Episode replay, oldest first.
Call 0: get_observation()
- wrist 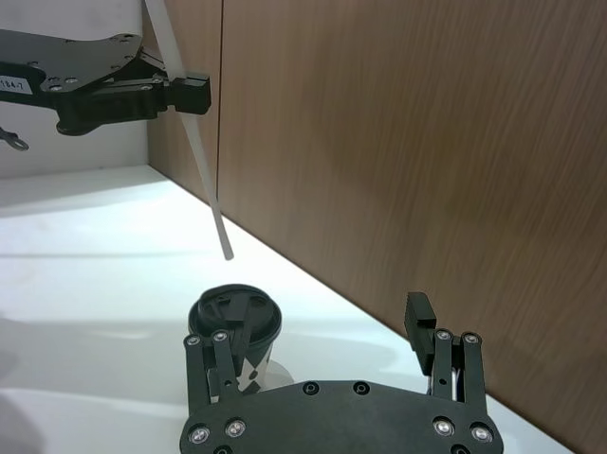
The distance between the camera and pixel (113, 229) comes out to 0.686 meters.
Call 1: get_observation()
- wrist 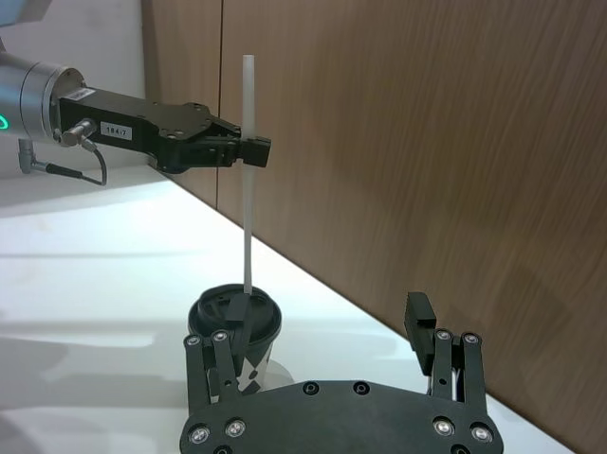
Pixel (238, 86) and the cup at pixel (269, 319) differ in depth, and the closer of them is the cup at pixel (269, 319).
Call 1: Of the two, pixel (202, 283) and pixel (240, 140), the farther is pixel (202, 283).
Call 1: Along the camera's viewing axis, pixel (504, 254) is 0.390 meters out.
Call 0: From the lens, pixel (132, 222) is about 0.721 meters away.
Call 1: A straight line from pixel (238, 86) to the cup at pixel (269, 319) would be 0.464 meters long.
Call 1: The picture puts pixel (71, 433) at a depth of 0.337 meters.
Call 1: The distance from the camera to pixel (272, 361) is 0.445 meters.
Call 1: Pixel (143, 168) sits 0.964 meters from the camera.
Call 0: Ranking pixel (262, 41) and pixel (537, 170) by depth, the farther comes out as pixel (262, 41).
